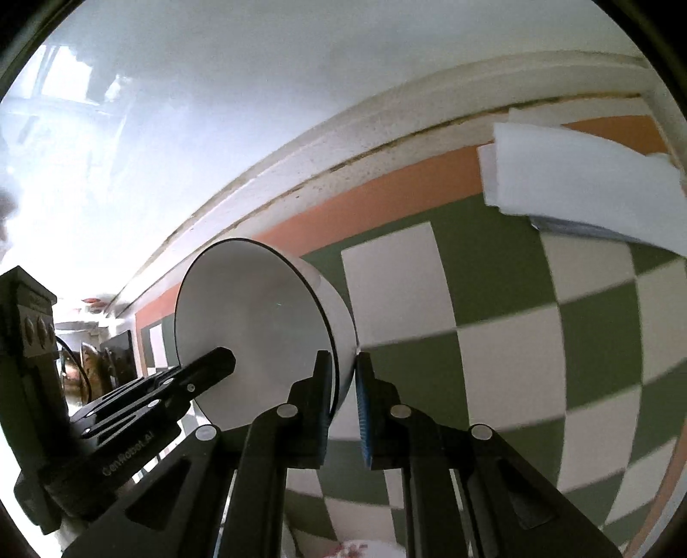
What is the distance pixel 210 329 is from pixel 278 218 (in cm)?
12.7

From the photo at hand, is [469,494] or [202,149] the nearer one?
[469,494]

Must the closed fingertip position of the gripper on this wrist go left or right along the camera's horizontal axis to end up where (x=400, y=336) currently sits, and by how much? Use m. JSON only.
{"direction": "right", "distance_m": 0.039}

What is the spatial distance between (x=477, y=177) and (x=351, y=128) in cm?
9.5

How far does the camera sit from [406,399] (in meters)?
0.174

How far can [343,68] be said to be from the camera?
4.52 inches

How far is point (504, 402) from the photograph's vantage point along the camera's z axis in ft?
0.459

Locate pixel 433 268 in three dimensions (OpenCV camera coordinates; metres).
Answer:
(0.059, -0.015, 0.168)

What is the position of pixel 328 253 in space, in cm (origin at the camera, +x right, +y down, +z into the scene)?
(-1.1, -3.0, 20.8)

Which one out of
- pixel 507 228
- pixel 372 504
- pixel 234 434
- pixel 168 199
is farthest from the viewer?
pixel 168 199

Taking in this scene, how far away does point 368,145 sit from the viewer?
0.182m

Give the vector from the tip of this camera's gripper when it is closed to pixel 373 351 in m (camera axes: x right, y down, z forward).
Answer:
(0.021, 0.007, 0.059)

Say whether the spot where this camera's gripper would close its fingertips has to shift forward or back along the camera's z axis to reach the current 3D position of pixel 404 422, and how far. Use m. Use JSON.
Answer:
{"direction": "back", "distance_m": 0.059}

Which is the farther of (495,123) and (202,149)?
(202,149)

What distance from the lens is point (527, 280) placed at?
0.137 metres

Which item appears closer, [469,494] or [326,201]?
[469,494]

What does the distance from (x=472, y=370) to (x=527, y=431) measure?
64mm

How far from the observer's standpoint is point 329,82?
12.5 centimetres

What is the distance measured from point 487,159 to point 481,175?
1.4 centimetres

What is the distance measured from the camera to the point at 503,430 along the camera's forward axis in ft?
0.452

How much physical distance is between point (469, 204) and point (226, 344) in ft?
0.596

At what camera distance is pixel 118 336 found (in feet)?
1.841

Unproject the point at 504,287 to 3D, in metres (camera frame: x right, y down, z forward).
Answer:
(0.101, -0.002, 0.144)

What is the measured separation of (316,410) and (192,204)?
0.237m

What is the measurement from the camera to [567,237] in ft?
0.398

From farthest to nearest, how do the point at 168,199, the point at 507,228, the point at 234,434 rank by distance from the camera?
1. the point at 168,199
2. the point at 507,228
3. the point at 234,434

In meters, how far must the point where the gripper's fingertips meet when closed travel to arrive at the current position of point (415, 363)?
0.066
